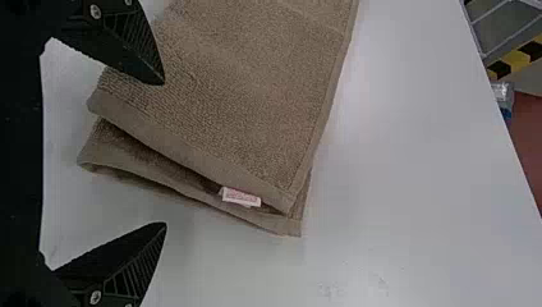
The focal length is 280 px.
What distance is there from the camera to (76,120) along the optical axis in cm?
20.4

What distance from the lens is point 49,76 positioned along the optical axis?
20.8cm

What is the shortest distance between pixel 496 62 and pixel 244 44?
2.257 metres

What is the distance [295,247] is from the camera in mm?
225

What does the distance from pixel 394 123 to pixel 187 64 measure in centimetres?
22.9

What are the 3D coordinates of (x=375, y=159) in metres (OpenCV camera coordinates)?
(0.103, 0.007, 0.286)

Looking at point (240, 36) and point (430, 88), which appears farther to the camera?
point (430, 88)

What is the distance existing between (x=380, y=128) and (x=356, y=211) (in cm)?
10.2

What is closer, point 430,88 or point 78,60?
point 78,60

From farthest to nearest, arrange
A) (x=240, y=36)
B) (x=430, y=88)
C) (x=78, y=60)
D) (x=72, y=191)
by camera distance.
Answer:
1. (x=430, y=88)
2. (x=240, y=36)
3. (x=78, y=60)
4. (x=72, y=191)

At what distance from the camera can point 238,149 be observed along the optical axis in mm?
219

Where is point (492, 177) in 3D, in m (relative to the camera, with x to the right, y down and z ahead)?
(0.271, 0.031, 0.343)

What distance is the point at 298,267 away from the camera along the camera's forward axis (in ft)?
0.721

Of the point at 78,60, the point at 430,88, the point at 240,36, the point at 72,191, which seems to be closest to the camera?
the point at 72,191

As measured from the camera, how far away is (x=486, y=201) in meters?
0.324

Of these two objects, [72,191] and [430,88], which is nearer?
[72,191]

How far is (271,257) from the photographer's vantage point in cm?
21.5

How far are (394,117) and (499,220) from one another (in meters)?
0.173

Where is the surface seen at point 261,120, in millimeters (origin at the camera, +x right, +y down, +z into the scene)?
(-12, -27, 235)

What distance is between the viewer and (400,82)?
1.126 feet

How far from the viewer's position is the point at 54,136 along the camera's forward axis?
19.7 centimetres

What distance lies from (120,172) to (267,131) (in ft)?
0.381

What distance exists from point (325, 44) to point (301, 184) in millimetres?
161
